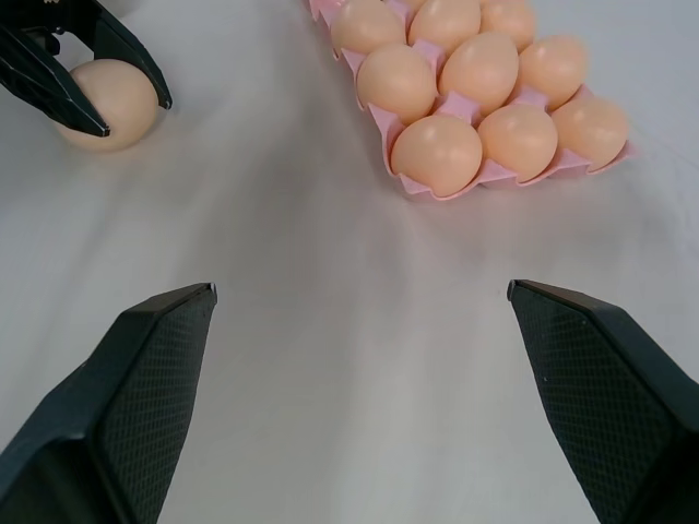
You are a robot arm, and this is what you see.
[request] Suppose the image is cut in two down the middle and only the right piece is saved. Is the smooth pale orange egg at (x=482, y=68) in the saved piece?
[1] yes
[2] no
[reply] [1]
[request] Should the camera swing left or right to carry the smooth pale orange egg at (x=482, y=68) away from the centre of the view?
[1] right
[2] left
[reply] [2]
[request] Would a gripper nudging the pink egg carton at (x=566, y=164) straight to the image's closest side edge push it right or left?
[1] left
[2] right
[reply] [2]
